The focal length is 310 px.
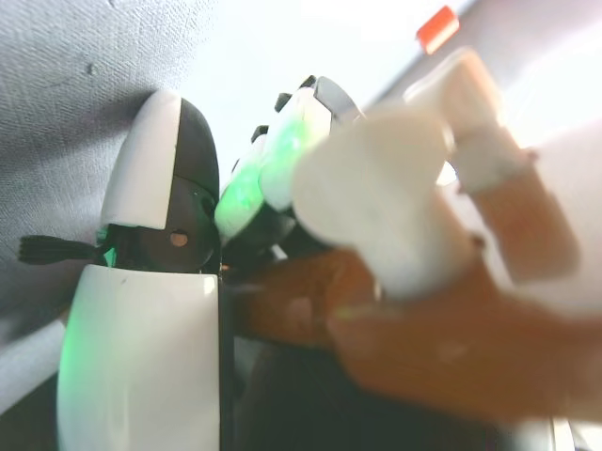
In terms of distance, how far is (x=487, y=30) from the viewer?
361 millimetres

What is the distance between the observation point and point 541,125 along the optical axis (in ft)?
1.209

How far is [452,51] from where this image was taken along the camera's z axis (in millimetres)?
382

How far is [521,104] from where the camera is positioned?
0.370 meters

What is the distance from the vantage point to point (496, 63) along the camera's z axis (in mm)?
366

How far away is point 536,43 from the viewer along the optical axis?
1.131 feet
